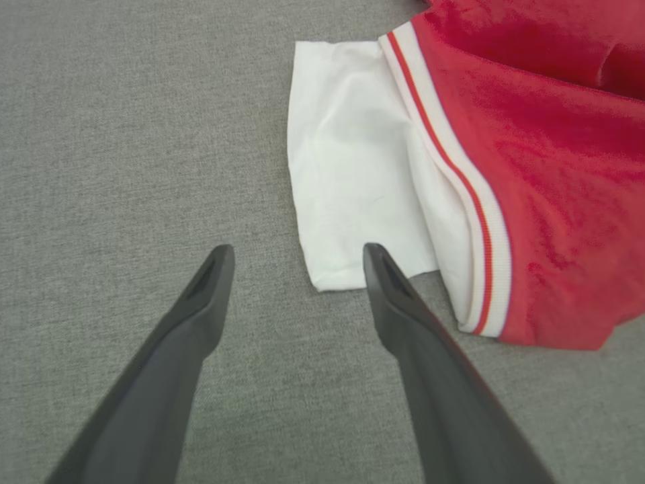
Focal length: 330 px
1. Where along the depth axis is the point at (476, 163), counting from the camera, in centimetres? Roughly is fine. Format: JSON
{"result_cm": 16}
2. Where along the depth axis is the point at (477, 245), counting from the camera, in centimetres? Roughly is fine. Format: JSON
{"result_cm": 14}
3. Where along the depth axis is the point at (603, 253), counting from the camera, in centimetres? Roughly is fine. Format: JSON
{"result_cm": 15}
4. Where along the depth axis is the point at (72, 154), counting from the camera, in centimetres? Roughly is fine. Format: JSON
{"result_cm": 15}
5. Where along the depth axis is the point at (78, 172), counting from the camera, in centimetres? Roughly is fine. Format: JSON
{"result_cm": 15}
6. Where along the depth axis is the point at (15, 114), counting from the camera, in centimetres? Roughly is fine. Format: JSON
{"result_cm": 16}
